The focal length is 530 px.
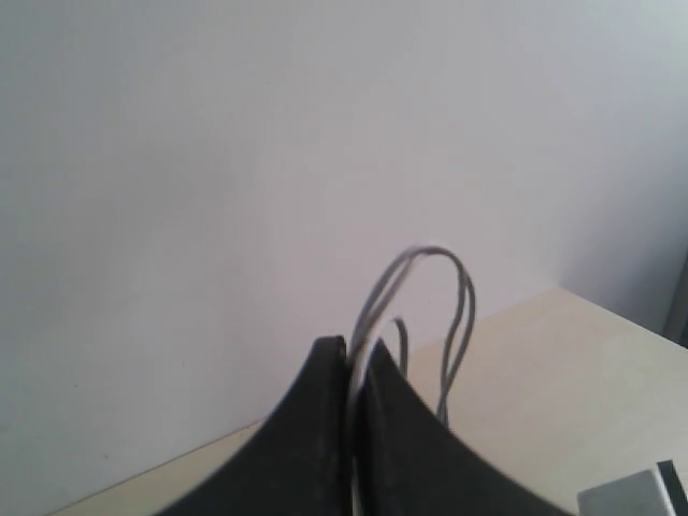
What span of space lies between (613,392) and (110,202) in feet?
2.264

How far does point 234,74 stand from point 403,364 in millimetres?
489

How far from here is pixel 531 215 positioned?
0.859 metres

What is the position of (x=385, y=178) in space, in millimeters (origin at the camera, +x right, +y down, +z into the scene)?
(53, -67, 645)

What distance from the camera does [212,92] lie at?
1.583 feet

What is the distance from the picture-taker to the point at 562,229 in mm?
932

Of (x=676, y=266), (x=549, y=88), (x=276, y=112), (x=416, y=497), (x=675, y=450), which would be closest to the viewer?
(x=416, y=497)

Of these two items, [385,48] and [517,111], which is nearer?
[385,48]

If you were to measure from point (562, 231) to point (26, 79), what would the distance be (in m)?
0.829

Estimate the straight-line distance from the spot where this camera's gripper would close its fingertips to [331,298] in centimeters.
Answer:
55.1

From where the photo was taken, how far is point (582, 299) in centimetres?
97.4

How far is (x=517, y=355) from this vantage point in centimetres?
81.7

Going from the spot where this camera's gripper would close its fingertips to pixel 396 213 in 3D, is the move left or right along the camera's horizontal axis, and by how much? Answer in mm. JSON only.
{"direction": "right", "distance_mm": 68}

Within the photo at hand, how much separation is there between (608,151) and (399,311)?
1.581 feet

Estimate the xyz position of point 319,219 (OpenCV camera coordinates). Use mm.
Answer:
(-26, -17, 610)

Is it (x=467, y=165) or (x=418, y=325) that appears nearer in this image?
(x=467, y=165)

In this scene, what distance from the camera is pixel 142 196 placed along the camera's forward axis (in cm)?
48.3

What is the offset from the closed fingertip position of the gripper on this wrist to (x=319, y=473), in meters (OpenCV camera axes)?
(-0.004, -0.002, -0.053)

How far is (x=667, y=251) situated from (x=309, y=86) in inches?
42.06

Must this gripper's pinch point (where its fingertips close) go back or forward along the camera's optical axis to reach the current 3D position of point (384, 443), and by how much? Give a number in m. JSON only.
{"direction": "back", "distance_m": 0.045}

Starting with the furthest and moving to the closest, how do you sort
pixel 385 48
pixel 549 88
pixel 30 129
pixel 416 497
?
pixel 549 88, pixel 385 48, pixel 30 129, pixel 416 497

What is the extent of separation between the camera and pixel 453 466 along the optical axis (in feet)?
0.225

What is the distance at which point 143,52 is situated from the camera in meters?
0.437

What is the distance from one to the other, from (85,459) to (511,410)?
0.513 metres

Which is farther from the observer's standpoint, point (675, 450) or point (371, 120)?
point (675, 450)

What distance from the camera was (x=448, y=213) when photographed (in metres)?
0.739

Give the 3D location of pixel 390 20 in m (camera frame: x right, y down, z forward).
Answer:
(0.052, -0.226, 0.564)
